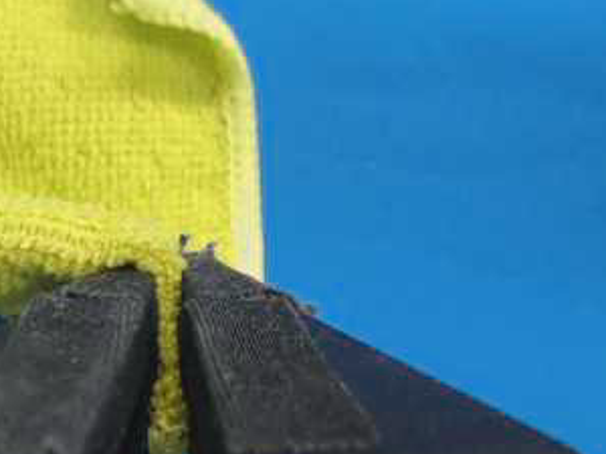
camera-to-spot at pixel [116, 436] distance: 0.11m
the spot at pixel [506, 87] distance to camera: 0.23m
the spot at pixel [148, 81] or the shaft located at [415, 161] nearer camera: shaft not found
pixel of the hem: [168, 370]
